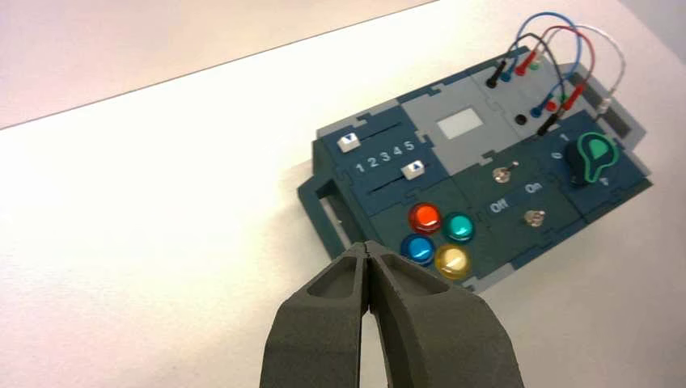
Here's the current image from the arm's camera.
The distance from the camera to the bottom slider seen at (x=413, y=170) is 34 cm.
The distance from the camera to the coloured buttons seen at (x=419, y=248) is 32 cm.
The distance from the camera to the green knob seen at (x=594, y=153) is 36 cm.
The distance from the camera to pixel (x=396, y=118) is 38 cm.
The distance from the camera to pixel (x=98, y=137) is 44 cm.
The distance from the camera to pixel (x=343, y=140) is 35 cm.
